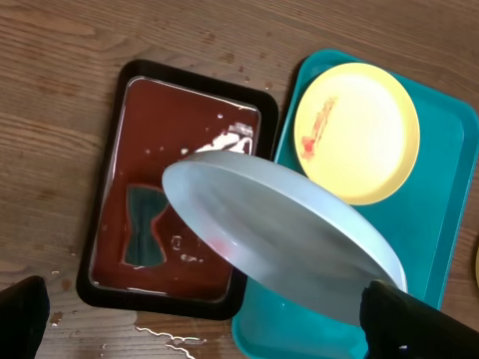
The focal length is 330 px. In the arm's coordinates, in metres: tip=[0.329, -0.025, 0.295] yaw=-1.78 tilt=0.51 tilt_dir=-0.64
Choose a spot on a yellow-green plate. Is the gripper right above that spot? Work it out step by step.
Yellow-green plate: at (356, 130)
Going straight down, the gripper lands at: (148, 208)
Gap right in the image ≈ 0.279 m
Gap up in the image ≈ 0.103 m
Image right, in the arm's axes = (cos(yaw), sin(yaw)) = (cos(-1.78), sin(-1.78)) = (-0.208, -0.978)
Image up, in the arm's axes = (-sin(yaw), cos(yaw)) = (0.978, -0.208)
Move = gap right × image right + gap up × image up = 0.279 × (-0.208, -0.978) + 0.103 × (0.978, -0.208) = (0.043, -0.294) m
New position = tip + move = (0.329, -0.025) + (0.043, -0.294) = (0.372, -0.319) m
Length of the move = √(0.043² + (-0.294)²) = 0.297 m
Lined up (within 0.02 m)? 0.297 ≥ 0.02, so no
